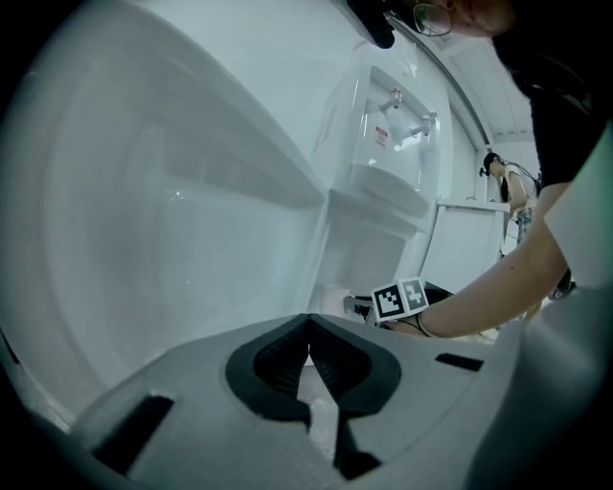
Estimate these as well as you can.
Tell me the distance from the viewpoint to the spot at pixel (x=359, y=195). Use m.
~0.259 m

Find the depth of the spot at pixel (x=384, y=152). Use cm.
~27.9 cm

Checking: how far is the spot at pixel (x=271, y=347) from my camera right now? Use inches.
~2.6 in

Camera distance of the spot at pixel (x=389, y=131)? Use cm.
~27.3 cm

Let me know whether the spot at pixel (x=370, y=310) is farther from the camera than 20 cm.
Yes

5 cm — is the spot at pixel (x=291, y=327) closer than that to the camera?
No

